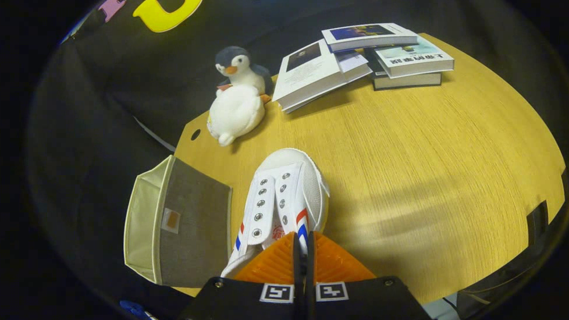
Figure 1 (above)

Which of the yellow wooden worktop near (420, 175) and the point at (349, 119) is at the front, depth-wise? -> the yellow wooden worktop near (420, 175)
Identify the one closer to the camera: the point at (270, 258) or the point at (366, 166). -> the point at (270, 258)
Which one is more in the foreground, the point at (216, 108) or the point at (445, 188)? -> the point at (445, 188)
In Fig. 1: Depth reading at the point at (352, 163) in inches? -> approximately 12.4 inches
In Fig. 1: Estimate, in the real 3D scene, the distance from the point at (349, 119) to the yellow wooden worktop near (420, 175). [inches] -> approximately 7.5 inches
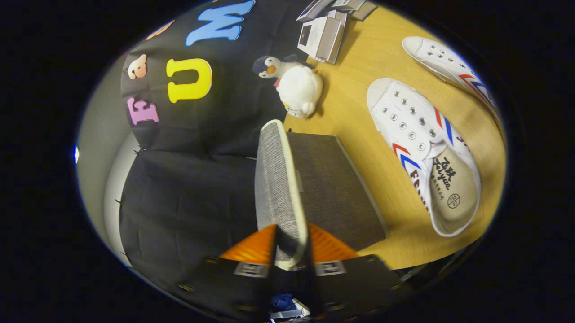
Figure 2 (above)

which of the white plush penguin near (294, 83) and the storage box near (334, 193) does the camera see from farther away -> the white plush penguin
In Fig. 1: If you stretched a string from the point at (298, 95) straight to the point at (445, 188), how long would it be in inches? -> approximately 13.5 inches
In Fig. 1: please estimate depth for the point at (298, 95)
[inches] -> approximately 15.1 inches
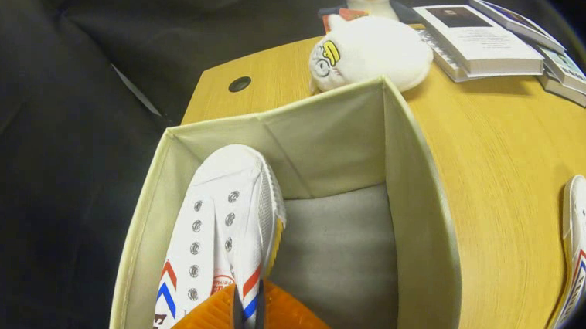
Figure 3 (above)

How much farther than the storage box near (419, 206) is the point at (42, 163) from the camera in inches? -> approximately 10.4 inches
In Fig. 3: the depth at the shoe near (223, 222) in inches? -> approximately 5.7 inches
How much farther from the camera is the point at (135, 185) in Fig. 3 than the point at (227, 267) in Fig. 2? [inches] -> 25.7 inches
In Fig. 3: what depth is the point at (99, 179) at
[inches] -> approximately 23.0 inches
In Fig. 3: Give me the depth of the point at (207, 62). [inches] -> approximately 27.8 inches
